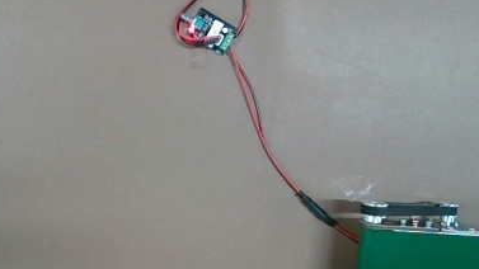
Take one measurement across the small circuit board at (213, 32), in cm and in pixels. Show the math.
Actual size ≈ 5.0 cm
Edges: (191, 20), (230, 42)
Size in the image = √((230 − 191)² + (42 − 20)²) = 45 px
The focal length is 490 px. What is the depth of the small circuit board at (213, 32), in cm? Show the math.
Depth = focal length × actual size / size in the image = 490 × 5.0 / 45 = 54.4 cm
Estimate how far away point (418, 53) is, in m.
0.577
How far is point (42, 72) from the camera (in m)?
0.571
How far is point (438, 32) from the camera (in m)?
0.575
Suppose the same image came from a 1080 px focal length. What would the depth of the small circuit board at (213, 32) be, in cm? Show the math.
Depth = focal length × actual size / size in the image = 1080 × 5.0 / 45 = 120.0 cm
